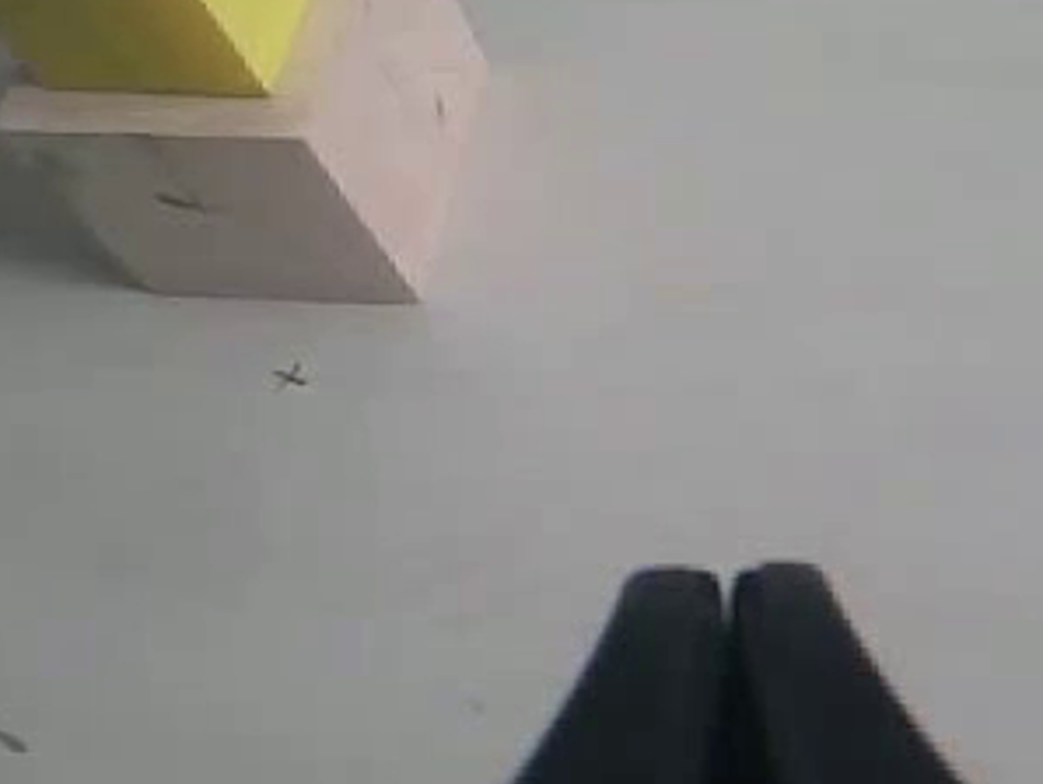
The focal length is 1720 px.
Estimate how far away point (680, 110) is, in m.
0.467
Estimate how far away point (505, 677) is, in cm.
39.1
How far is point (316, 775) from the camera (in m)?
0.389
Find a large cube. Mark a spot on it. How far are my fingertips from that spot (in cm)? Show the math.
Where the fingertips would meet: at (726, 698), depth ≈ 12.0 cm
Large cube: at (302, 194), depth ≈ 40.7 cm
Ahead = object depth - fingertip depth = 40.7 - 12.0 = 28.7 cm
Right of the fingertips ≈ -9.6 cm
Down from the fingertips ≈ -3.8 cm
Total distance = √(ahead² + right² + down²) = √(28.7² + (-9.6)² + (-3.8)²) = 30.5 cm
